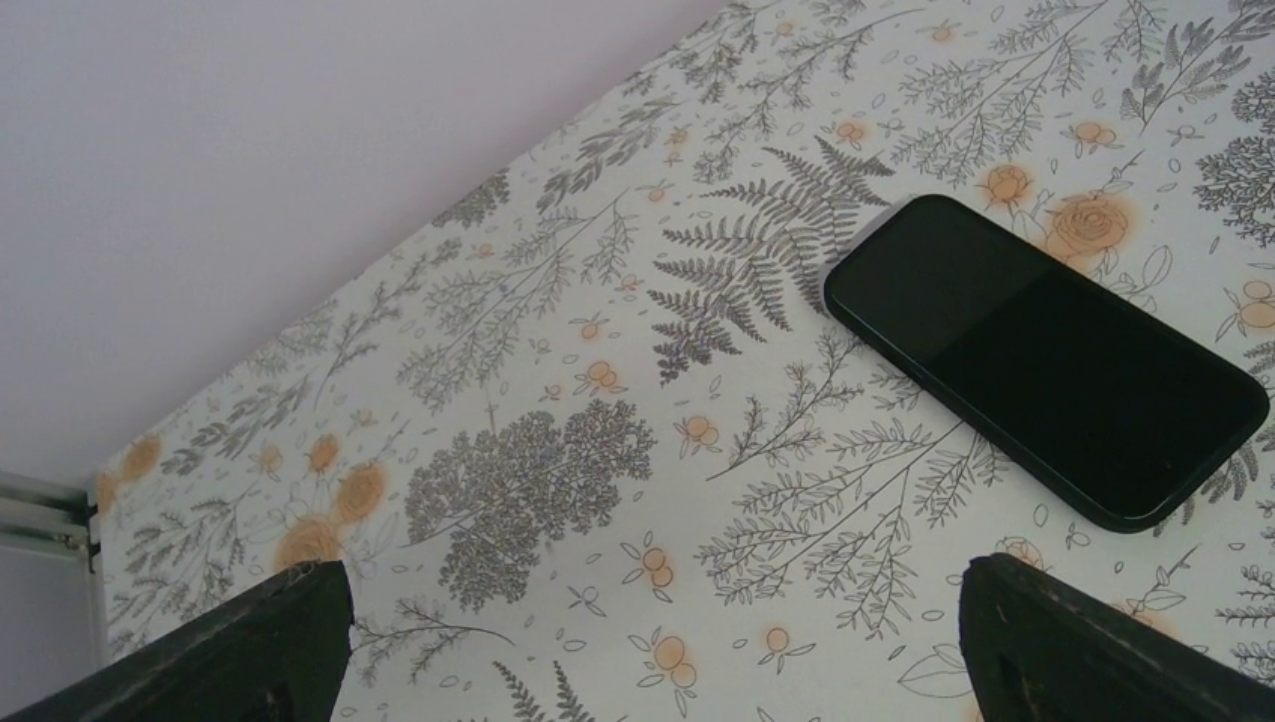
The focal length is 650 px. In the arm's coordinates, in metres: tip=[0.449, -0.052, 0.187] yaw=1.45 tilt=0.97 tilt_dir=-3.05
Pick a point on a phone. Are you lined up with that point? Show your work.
Phone: at (1117, 409)
Where the gripper would land if it went straight down: (794, 667)
Gap right in the picture ≈ 0.127 m
Gap up in the picture ≈ 0.082 m
Picture right, in the arm's axes = (cos(yaw), sin(yaw)) = (cos(1.45), sin(1.45)) = (0.121, 0.993)
Picture up, in the arm's axes = (-sin(yaw), cos(yaw)) = (-0.993, 0.121)
Move = gap right × picture right + gap up × picture up = 0.127 × (0.121, 0.993) + 0.082 × (-0.993, 0.121) = (-0.066, 0.136) m
New position = tip + move = (0.449, -0.052) + (-0.066, 0.136) = (0.383, 0.084) m
Distance to move = √((-0.066)² + 0.136²) = 0.151 m
Lined up (within 0.02 m)? 0.151 ≥ 0.02, so no
